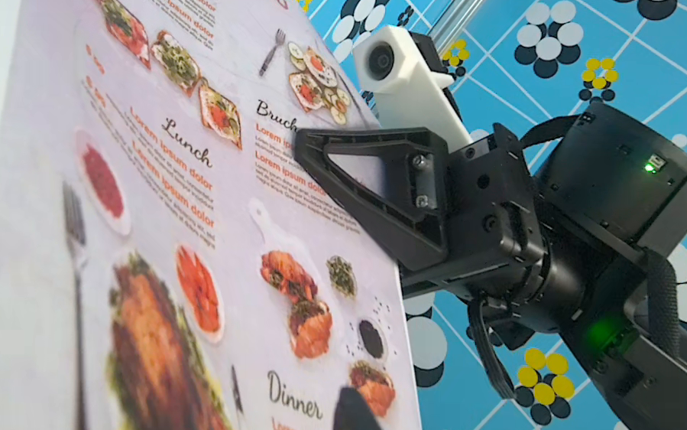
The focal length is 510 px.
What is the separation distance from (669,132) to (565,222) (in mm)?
588

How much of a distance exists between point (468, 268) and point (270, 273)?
104mm

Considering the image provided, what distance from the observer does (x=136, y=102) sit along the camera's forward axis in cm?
15.7

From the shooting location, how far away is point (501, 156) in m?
0.27

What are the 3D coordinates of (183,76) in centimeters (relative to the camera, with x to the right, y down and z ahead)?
(-6.2, -5.1, 18.8)

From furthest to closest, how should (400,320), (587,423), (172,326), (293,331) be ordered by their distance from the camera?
(587,423) → (400,320) → (293,331) → (172,326)

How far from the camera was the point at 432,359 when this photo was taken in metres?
0.95

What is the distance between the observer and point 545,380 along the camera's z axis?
0.89m

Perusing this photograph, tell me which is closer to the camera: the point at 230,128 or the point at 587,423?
the point at 230,128

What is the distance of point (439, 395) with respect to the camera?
94.8 centimetres

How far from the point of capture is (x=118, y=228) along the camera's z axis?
0.13 meters

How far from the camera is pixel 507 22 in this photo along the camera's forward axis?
2.874ft

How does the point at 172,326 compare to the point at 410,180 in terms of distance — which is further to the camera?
the point at 410,180

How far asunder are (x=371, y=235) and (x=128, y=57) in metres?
0.14

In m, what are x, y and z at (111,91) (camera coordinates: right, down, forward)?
(-0.072, -0.036, 0.146)

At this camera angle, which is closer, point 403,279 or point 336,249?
point 336,249

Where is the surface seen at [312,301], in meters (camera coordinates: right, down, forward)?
(-0.013, 0.029, 0.205)

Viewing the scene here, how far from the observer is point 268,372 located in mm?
171

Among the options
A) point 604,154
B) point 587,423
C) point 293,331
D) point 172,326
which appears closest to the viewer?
point 172,326

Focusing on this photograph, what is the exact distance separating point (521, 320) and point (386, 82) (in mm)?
144

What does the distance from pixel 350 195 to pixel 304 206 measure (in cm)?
2.6

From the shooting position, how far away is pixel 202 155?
18.1 cm

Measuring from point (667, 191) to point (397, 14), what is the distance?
1.794 ft
